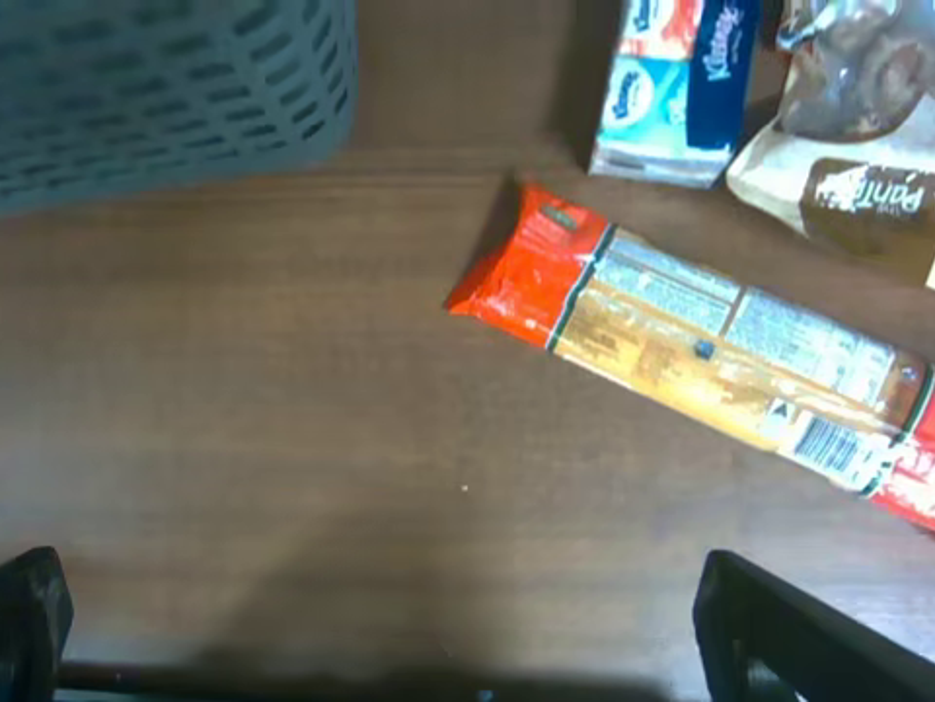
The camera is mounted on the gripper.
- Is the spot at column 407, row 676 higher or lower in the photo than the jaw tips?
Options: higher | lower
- lower
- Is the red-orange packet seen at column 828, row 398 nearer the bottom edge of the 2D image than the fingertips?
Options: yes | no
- no
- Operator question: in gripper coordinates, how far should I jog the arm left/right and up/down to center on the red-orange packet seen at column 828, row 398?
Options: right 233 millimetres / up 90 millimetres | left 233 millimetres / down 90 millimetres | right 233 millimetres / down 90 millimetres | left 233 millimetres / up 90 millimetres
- right 233 millimetres / down 90 millimetres
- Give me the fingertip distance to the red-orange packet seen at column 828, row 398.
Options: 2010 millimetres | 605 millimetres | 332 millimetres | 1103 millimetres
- 332 millimetres
